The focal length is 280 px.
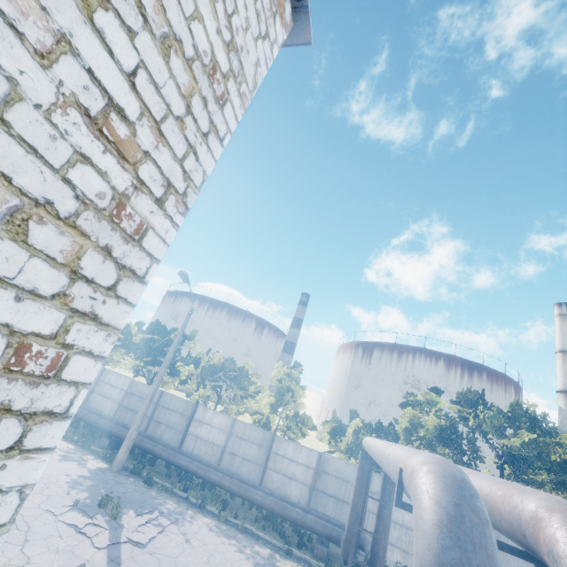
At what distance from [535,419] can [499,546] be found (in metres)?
17.2

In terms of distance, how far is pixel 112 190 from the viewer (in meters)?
2.33

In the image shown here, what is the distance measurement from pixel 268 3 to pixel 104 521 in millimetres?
14647

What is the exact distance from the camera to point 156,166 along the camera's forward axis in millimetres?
2697

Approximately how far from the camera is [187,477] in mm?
15969

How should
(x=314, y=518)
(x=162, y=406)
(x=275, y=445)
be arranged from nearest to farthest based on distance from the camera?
(x=314, y=518) < (x=275, y=445) < (x=162, y=406)

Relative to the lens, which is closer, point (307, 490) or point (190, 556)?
point (190, 556)

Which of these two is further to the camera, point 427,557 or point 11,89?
point 427,557

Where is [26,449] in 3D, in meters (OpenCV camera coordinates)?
(-1.90, 1.22, 2.09)

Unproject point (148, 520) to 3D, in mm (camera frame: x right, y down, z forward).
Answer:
(-5116, 8973, 10734)

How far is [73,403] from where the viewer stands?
2377 millimetres

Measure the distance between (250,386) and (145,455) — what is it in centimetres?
864

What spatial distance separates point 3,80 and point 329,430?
21.7m

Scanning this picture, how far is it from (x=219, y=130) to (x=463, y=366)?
86341mm

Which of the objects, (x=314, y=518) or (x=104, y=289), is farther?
(x=314, y=518)

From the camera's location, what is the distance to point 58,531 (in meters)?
8.54

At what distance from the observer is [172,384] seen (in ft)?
75.3

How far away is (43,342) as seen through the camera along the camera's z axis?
81.1 inches

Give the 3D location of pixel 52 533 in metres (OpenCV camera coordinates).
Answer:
(-6.80, 7.37, 8.35)

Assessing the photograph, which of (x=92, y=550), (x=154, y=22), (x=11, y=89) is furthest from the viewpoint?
(x=92, y=550)

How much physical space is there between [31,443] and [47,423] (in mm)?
148

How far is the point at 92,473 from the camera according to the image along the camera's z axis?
42.7 feet

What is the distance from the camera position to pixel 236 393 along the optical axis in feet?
73.6
